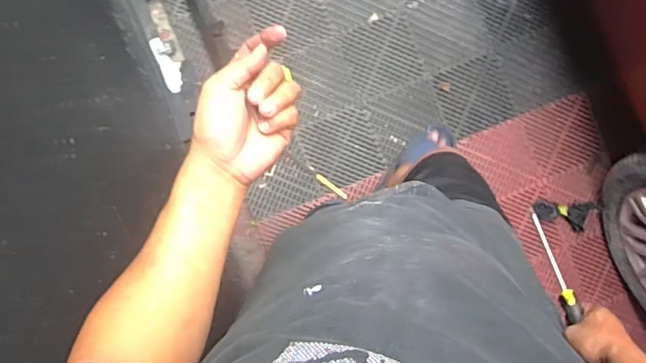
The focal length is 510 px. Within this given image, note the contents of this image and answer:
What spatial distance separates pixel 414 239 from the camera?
460 millimetres

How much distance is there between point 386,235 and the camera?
18.42 inches

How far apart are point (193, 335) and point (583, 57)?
1.352 meters

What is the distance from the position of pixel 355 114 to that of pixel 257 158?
39.21 inches

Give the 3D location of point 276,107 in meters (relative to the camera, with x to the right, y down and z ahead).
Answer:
(-0.043, -0.070, 0.479)

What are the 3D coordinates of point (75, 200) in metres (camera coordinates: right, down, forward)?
(-0.333, 0.026, 0.686)

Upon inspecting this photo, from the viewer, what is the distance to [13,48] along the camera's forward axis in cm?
72.2

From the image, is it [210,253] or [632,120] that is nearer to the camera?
[210,253]

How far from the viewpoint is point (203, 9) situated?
142.0 cm

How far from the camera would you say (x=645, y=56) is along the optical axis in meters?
1.203

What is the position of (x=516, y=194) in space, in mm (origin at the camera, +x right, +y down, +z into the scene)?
(574, 40, 1493)

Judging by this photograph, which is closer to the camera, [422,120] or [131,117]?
[131,117]

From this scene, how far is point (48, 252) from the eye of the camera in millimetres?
579

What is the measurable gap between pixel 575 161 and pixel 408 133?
0.506 metres

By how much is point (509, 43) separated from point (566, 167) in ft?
1.323

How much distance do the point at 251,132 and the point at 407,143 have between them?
3.323ft

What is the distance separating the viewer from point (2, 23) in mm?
724

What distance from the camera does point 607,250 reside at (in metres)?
1.500

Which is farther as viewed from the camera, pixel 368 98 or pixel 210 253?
pixel 368 98

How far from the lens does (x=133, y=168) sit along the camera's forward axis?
3.081ft

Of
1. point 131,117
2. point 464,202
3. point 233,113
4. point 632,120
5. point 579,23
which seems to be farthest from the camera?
point 579,23

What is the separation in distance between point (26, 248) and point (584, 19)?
140.2cm

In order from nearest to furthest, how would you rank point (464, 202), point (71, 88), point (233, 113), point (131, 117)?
point (233, 113), point (464, 202), point (71, 88), point (131, 117)
